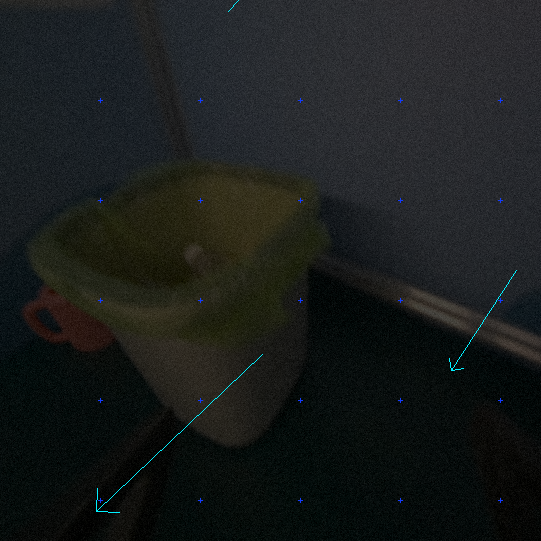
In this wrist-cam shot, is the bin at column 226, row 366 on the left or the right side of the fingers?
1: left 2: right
1
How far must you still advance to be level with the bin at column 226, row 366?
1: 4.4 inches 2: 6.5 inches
2
